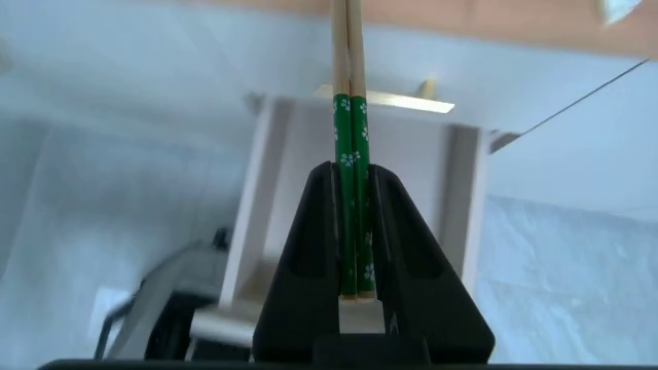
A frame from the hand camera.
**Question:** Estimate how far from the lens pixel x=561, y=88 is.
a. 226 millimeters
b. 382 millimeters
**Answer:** b

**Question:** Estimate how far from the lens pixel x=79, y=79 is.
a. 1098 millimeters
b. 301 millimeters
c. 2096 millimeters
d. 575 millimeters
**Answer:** d

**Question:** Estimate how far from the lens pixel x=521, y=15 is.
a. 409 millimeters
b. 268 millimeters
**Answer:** b

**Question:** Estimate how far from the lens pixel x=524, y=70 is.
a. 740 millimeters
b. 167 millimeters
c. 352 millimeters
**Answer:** c

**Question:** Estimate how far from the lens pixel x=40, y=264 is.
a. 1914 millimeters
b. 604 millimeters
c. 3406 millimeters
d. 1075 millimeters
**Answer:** d

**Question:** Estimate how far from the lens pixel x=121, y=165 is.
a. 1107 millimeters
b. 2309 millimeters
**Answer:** a

